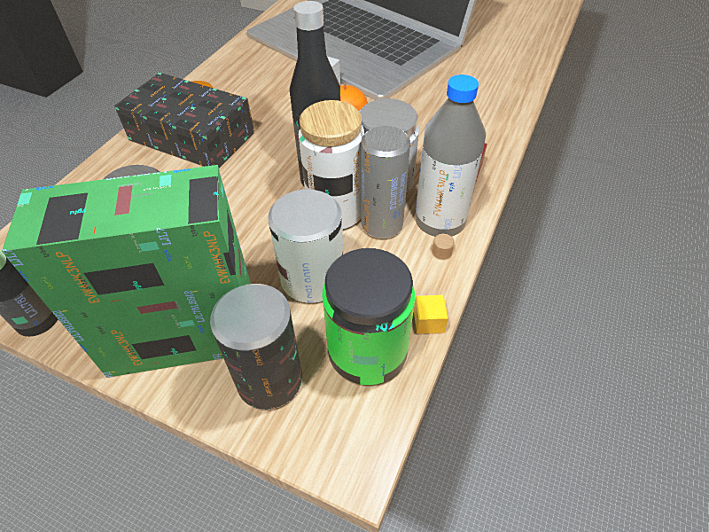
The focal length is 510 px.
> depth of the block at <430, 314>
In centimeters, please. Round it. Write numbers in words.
fifty-three centimetres
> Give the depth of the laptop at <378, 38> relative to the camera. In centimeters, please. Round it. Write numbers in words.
ninety-three centimetres
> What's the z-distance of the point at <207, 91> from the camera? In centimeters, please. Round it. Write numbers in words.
seventy-four centimetres
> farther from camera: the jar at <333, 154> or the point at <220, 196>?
the jar at <333, 154>
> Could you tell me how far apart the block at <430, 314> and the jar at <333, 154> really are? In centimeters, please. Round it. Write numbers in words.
twenty centimetres
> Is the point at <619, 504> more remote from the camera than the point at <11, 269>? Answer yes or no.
yes
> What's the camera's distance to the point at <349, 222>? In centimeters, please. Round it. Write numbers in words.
sixty-four centimetres
